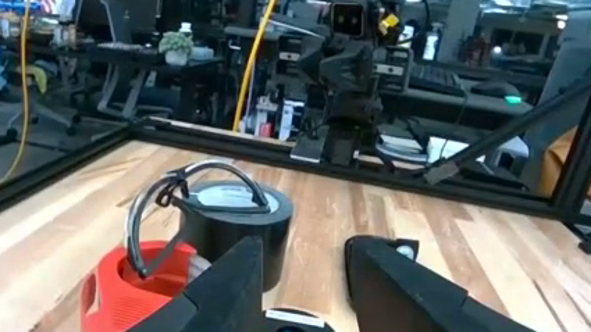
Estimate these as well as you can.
The point at x=334, y=17 and the point at x=114, y=27: which is further from the camera?
Answer: That's the point at x=114, y=27.
Estimate how far from the lens the point at x=230, y=234 is.
Answer: About 38 centimeters.
What is the true 3D distance from the point at x=128, y=107 to the point at x=566, y=49?
Answer: Straight line: 233 centimeters.
What's the z-distance of the point at x=566, y=49 from the camera?
Answer: That's 164 centimeters.
Who is nearer to the camera, the point at x=114, y=36 or the point at x=220, y=220?
Answer: The point at x=220, y=220 is nearer the lens.
depth from camera for the point at x=128, y=107
Answer: 282 centimeters.
How much distance lies between the point at x=220, y=220 and the point at x=114, y=36, point to point?
Answer: The distance is about 266 centimeters.
